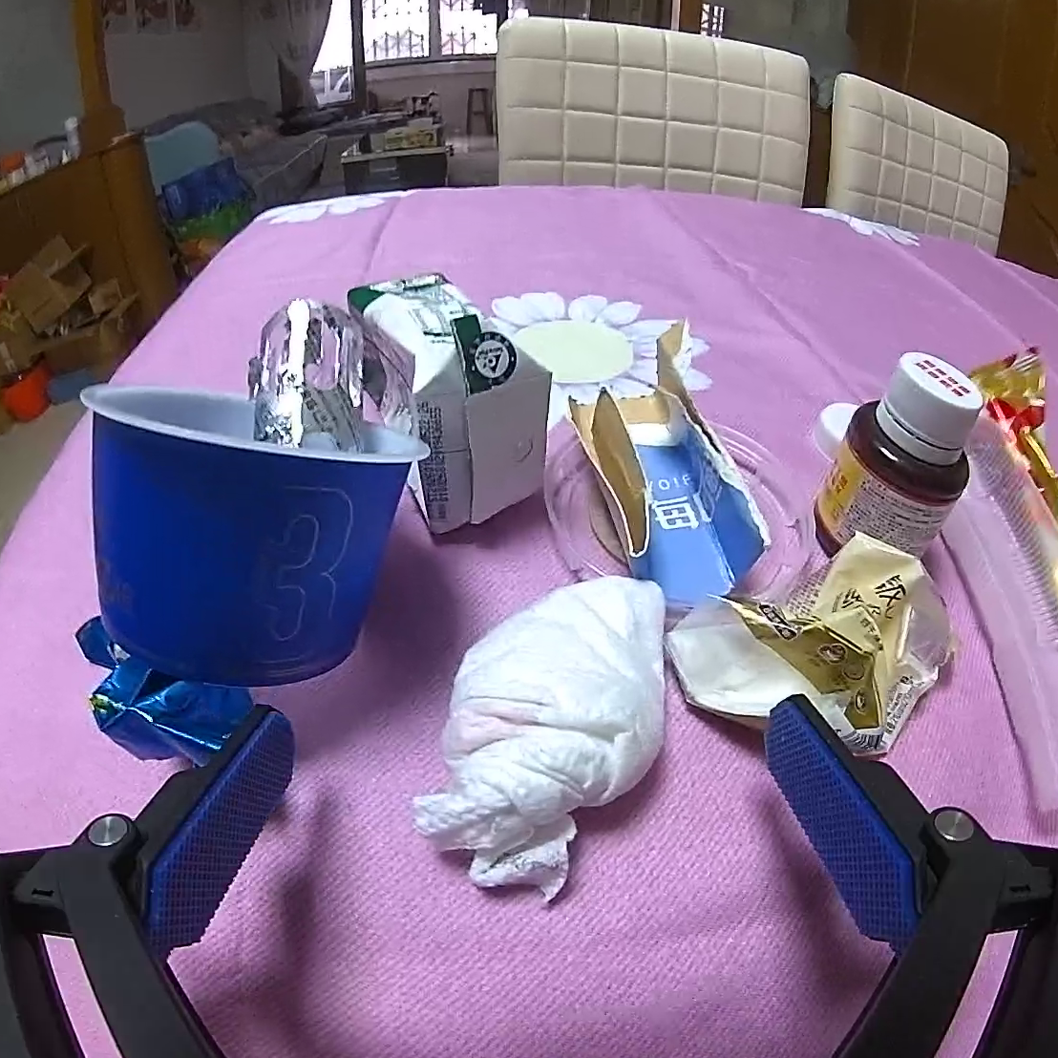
measured distance the blue wrapper near column 154, row 714 to the blue plastic cup near column 239, row 555: 0.040 m.
the white tissue span across: 0.043 m.
the blue plastic cup z distance from camera: 0.098 m.
